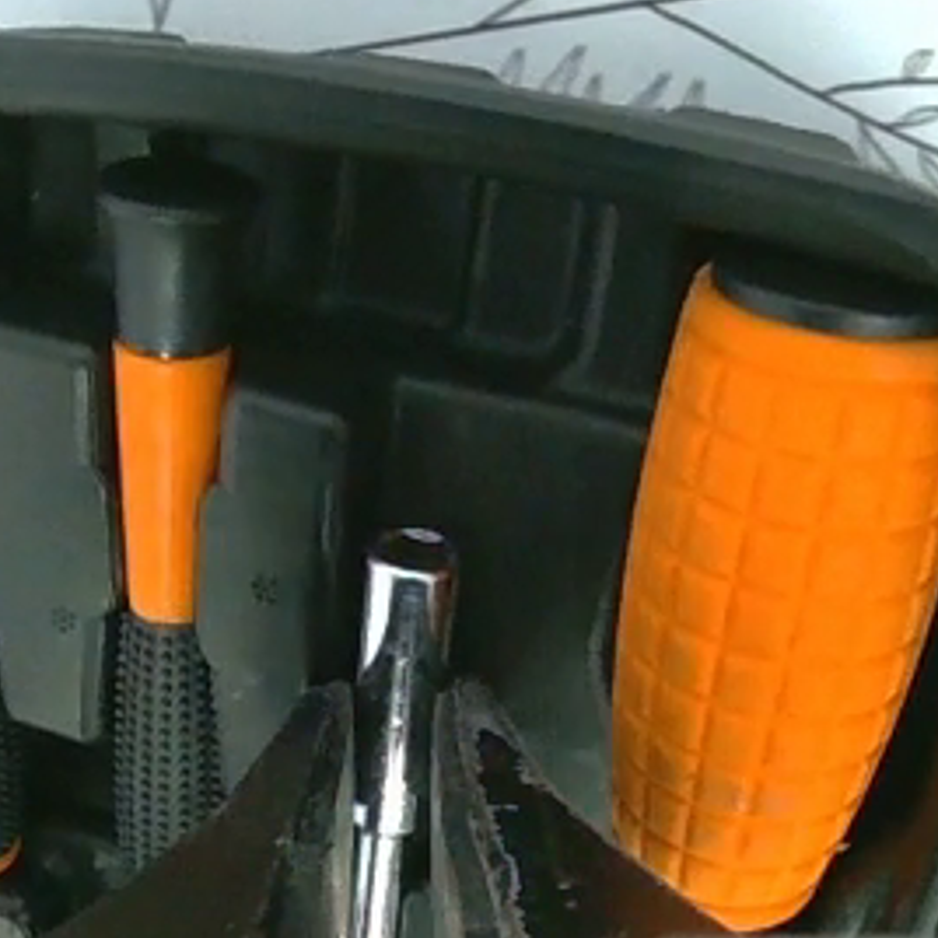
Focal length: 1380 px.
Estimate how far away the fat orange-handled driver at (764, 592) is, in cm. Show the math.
True size ≈ 2.7 cm
Endpoints: (626, 558), (925, 633)
Size in the image = sqrt((925 - 626)^2 + (633 - 558)^2) = 308 px
Depth = focal length * true size / size in the image = 1380 * 2.7 / 308 = 12.1 cm
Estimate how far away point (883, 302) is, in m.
0.11
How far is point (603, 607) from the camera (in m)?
0.14
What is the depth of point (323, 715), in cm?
12.8
